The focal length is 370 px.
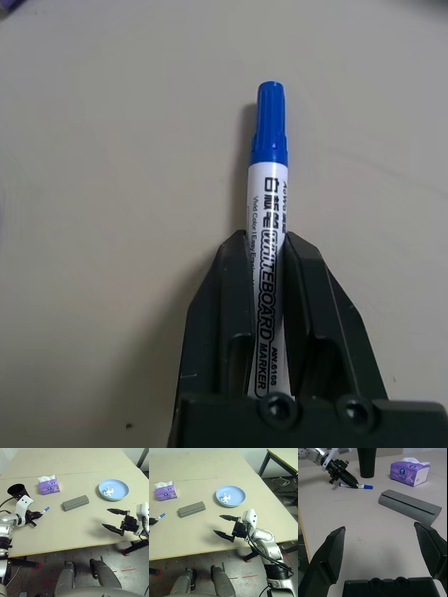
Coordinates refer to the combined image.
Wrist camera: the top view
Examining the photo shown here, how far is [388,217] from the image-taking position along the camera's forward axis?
0.121 meters

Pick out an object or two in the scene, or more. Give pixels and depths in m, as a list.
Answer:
- marker (267,201): 0.110 m

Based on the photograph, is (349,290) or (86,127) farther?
(86,127)

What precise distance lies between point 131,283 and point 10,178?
0.219ft

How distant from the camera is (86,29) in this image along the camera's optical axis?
0.156m

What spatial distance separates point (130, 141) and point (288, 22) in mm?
78

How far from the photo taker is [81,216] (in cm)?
13.7

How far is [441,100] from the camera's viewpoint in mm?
128

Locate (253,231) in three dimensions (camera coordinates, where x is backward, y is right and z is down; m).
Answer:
(-0.110, 0.009, 0.002)

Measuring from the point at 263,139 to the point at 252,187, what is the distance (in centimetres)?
1.6

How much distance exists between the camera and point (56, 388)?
4.87 inches

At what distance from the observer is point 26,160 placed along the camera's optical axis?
0.477 feet

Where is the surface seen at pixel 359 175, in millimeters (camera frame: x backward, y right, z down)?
(-126, 47, -17)

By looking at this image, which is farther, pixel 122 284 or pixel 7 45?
pixel 7 45

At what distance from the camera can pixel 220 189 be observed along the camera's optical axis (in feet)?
0.432

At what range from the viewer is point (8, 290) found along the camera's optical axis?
13.4cm
